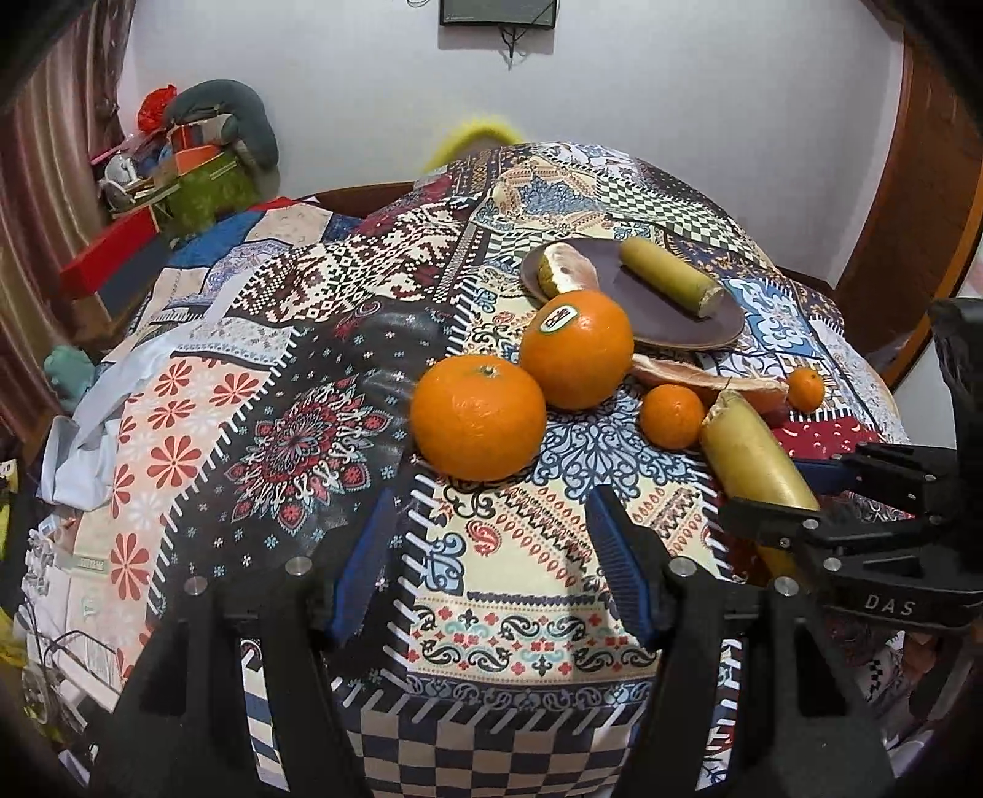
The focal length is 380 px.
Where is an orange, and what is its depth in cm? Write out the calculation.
Position in the image: (476, 408)
Edge pixels: (409, 412), (545, 423)
Span in pixels = √((545 - 409)² + (423 - 412)²) = 136 px
Physical span ≈ 6.0 cm
Distance from the camera = focal length · physical span / span in pixels = 380 · 6.0 / 136 = 16.8 cm
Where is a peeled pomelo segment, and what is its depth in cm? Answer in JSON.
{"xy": [766, 395], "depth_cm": 17.2}
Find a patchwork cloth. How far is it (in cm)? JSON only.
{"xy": [493, 669], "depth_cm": 11.3}
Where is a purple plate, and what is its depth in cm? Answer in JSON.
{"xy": [660, 322], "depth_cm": 27.1}
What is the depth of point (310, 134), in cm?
111.8
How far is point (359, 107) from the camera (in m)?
1.065
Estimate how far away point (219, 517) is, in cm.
15.4
